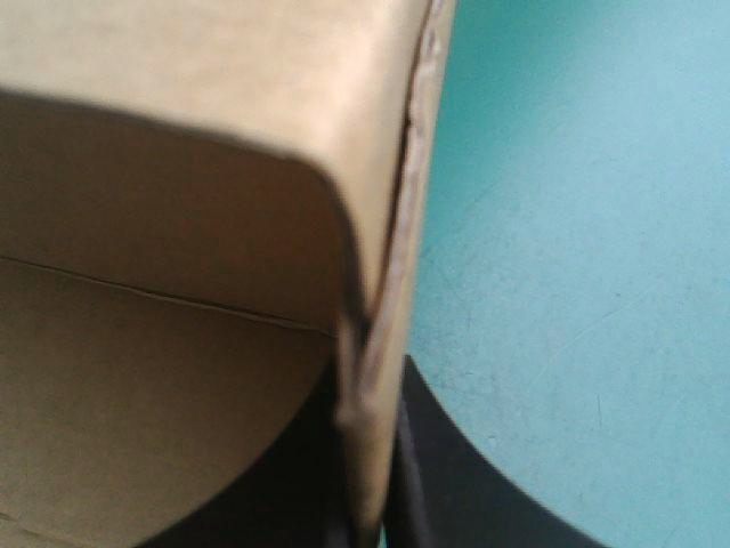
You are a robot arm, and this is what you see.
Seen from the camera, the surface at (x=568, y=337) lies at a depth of 9.8 inches.
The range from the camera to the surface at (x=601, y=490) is 8.5 inches.
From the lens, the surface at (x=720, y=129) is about 12.3 inches away.
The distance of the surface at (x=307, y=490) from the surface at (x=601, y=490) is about 7.3 inches.
